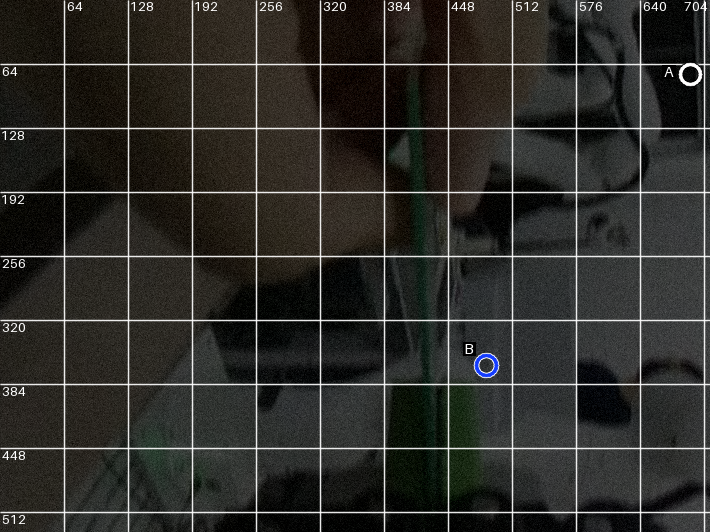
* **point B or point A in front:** point B
